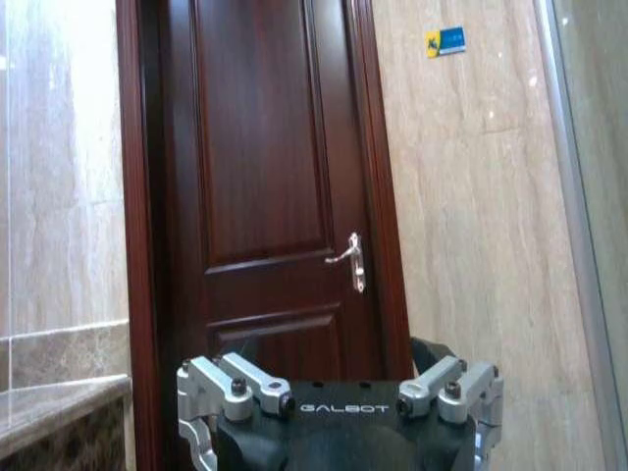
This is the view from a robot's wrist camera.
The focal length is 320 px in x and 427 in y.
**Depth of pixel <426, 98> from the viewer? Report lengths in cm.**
97.8 cm or so.

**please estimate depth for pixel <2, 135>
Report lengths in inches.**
It's 40.3 in away.

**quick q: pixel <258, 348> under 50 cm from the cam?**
no

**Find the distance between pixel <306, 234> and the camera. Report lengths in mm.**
1051 mm from the camera.

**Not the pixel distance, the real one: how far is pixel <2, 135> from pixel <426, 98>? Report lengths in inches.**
About 53.0 in apart.

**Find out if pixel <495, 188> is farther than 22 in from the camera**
yes

